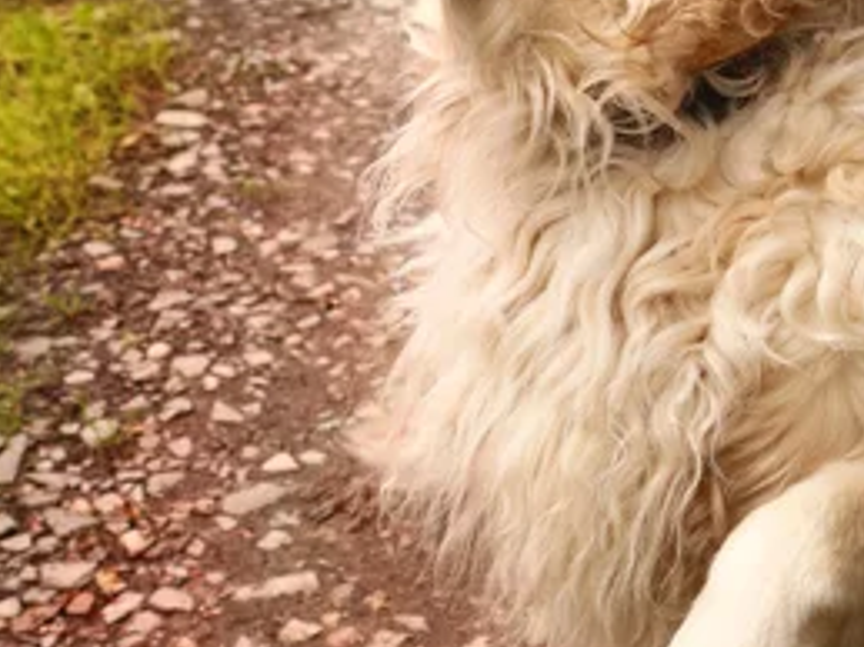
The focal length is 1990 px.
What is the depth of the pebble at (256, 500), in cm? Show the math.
Opposite edges: (224, 513), (286, 484)
Physical size ≈ 3.9 cm
Size in the image = √((286 - 224)² + (513 - 484)²) = 68 px
Distance = focal length × physical size / size in the image = 1990 × 3.9 / 68 = 114.1 cm
